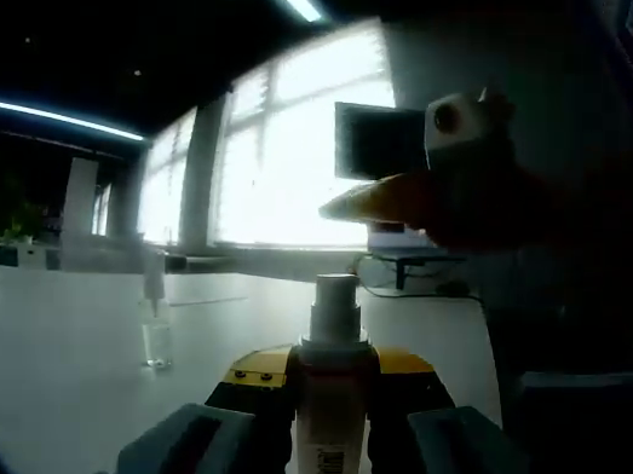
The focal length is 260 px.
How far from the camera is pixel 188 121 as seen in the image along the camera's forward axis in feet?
9.342

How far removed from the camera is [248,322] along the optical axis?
0.430m

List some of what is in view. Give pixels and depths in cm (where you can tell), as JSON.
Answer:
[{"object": "small clear cover", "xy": [155, 321]}, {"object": "pump bottle", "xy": [332, 423], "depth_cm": 8.3}]

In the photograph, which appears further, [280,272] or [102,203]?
[102,203]

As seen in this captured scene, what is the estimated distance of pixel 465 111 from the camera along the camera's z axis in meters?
0.165

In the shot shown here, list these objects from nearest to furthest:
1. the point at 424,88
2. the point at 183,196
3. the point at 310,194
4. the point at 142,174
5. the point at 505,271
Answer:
the point at 505,271, the point at 424,88, the point at 310,194, the point at 183,196, the point at 142,174

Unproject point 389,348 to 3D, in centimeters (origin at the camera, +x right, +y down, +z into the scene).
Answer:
(3.1, 4.8, 9.9)

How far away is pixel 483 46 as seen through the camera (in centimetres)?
104.5

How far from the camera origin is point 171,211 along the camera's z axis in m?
2.759

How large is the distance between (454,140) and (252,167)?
2045 mm

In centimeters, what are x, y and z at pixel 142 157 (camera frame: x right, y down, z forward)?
(-308.8, -139.9, 363.6)

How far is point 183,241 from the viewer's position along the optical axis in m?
2.501

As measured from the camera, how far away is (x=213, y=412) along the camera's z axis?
54 mm

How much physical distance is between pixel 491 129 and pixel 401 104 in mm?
1473

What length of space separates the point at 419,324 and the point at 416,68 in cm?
161.8

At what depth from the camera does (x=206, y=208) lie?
7.607 ft

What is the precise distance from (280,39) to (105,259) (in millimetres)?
2553

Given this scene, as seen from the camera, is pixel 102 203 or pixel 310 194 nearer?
pixel 310 194
